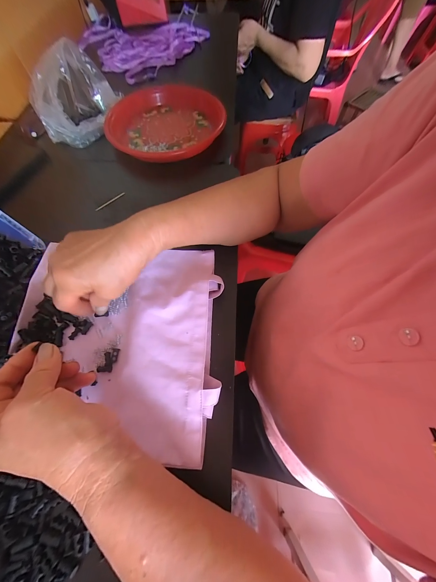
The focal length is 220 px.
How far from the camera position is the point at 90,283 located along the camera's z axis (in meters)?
0.211

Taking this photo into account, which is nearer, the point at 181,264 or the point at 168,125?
the point at 181,264

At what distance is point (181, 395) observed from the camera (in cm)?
22.9

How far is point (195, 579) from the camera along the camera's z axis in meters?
0.142

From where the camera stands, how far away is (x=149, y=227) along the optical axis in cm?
22.7

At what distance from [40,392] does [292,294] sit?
258mm

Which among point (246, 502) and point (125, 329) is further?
point (246, 502)

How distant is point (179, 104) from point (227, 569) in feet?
2.359

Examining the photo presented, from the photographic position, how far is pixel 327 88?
1402 millimetres

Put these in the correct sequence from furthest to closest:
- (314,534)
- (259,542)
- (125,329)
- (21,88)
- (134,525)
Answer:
(314,534), (21,88), (125,329), (259,542), (134,525)

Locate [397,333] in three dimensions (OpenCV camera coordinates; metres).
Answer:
(0.138, 0.033, 0.168)

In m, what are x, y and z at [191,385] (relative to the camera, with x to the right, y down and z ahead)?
(-0.028, 0.100, 0.231)

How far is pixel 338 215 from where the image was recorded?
0.812 ft

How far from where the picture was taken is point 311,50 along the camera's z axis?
713mm

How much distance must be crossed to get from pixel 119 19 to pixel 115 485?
1.096 meters

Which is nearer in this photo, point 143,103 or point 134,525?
point 134,525

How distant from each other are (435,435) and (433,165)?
18.1 cm

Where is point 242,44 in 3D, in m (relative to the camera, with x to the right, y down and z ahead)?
(0.090, -0.889, 0.790)

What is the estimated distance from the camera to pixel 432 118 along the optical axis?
0.157 metres

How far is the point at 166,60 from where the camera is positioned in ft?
1.877

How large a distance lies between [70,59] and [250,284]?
548 millimetres

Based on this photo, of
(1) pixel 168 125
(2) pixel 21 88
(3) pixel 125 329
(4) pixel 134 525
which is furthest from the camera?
(2) pixel 21 88

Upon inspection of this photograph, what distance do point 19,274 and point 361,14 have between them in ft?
7.937
